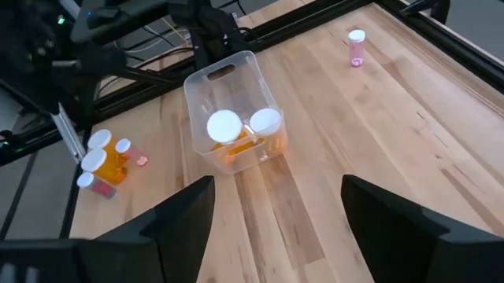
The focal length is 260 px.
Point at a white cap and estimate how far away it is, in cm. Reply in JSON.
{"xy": [224, 124], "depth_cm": 33.2}
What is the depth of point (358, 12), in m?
0.57
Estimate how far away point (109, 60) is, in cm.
33.7
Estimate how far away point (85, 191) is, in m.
0.50
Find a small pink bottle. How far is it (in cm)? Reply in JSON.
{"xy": [357, 34], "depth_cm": 43.5}
